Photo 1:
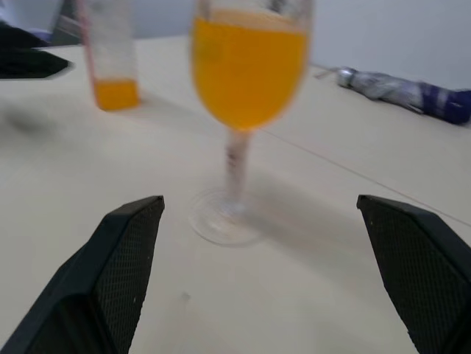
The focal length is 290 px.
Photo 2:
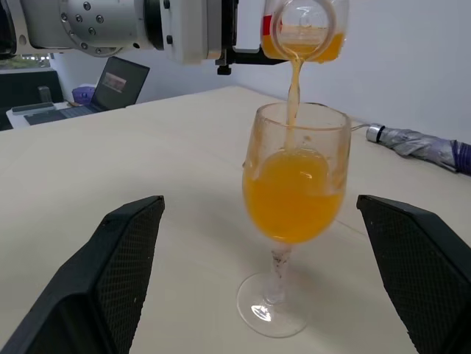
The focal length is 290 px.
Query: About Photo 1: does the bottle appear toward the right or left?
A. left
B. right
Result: A.
